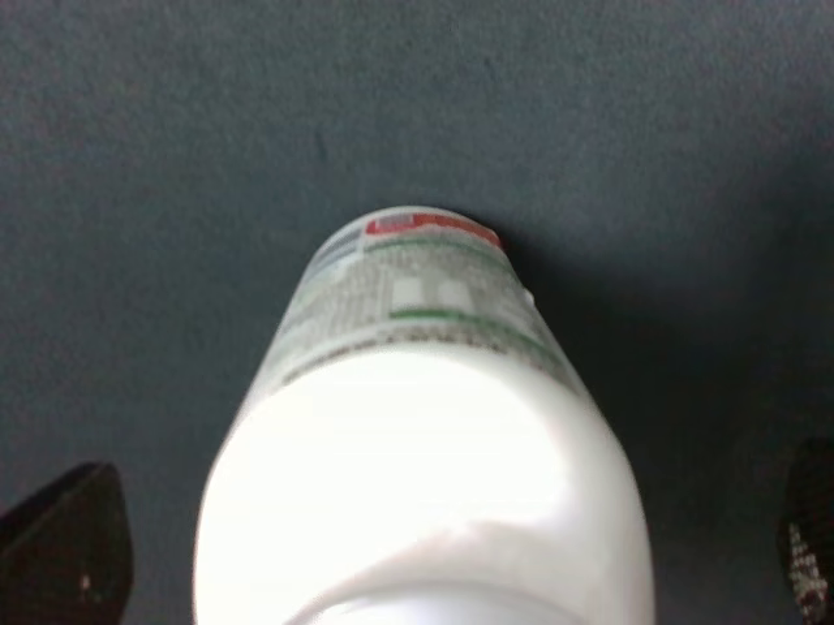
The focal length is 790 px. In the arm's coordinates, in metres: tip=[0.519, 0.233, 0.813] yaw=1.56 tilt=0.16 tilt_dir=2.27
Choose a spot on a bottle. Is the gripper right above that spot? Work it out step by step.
Bottle: at (421, 468)
Spot straight below the gripper: (401, 353)
Gap right in the image ≈ -0.008 m, after correcting for the viewing angle (in raw pixels, the point is right of the landing spot)
Gap up in the image ≈ 0.027 m, after correcting for the viewing angle (in raw pixels, the point is below the landing spot)
Image right, in the arm's axes = (cos(yaw), sin(yaw)) = (cos(1.56), sin(1.56)) = (0.011, 1.000)
Image up, in the arm's axes = (-sin(yaw), cos(yaw)) = (-1.000, 0.011)
Move = gap right × image right + gap up × image up = -0.008 × (0.011, 1.000) + 0.027 × (-1.000, 0.011) = (-0.027, -0.008) m
Goal = tip + move = (0.519, 0.233) + (-0.027, -0.008) = (0.492, 0.225) m
Length of the move = √((-0.027)² + (-0.008)²) = 0.028 m
Lined up (within 0.02 m)? 0.028 ≥ 0.02, so no
